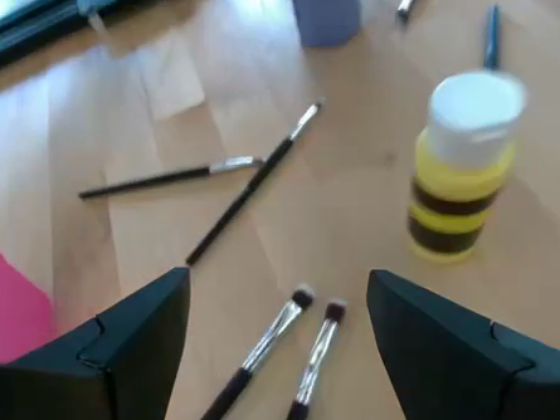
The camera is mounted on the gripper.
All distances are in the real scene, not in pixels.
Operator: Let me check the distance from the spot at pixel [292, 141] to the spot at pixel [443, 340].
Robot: Around 21.1 centimetres.
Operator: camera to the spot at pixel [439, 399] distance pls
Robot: Around 7.7 centimetres.
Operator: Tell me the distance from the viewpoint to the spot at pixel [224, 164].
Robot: Around 27.6 centimetres.
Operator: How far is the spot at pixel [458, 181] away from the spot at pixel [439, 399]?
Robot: Around 9.5 centimetres.
